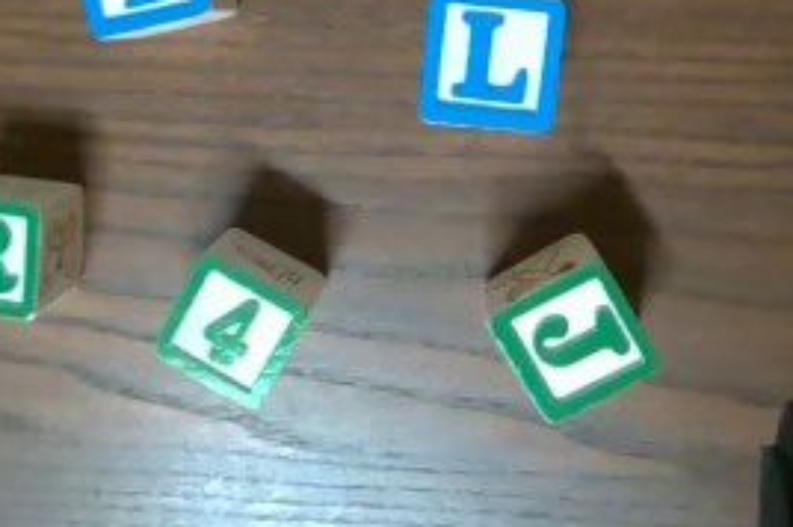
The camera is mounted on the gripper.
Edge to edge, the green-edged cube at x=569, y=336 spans 0.030m.
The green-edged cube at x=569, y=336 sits 0.221m from the camera.
